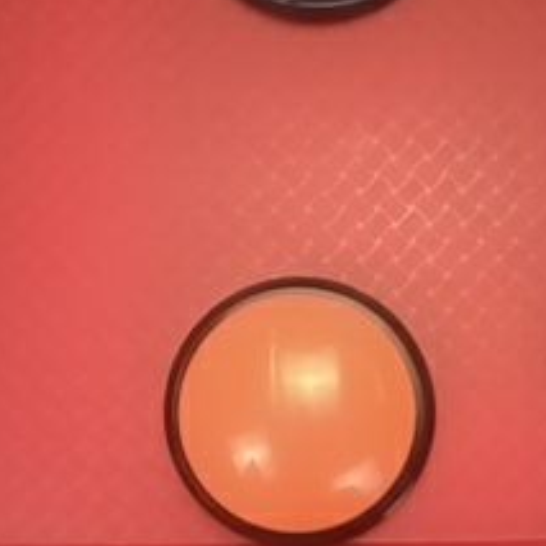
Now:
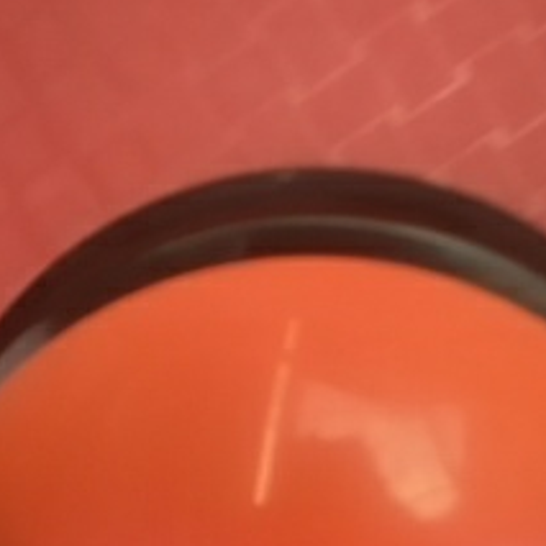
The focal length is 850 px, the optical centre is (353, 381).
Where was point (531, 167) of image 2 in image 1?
[338, 266]
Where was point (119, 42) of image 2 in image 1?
[196, 256]
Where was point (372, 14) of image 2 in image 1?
[276, 229]
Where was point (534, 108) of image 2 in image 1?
[334, 247]
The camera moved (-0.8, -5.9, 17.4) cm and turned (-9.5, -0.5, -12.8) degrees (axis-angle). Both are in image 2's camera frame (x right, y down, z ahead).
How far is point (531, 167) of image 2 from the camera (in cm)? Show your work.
In image 1: (338, 266)
Lens distortion: small
Without the rotation = (338, 266) rotated by (9.5, 0.5, 12.8) degrees = (388, 119)
Parallax in x = 388 - 531 = -143 px
Pixels from centre = 388 - 353 = 35 px
Depth = (focal length * move right - pixels from centre * move ahead) / parallax = (850 * (-0.8) - 35 * 17.4) / (-143) = (-680 - 609) / (-143) = -1289 / (-143) = 9.0 cm
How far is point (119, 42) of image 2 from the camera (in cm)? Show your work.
In image 1: (196, 256)
Lens distortion: too large to triangulate
Depth by eye ≈ 8.9 cm
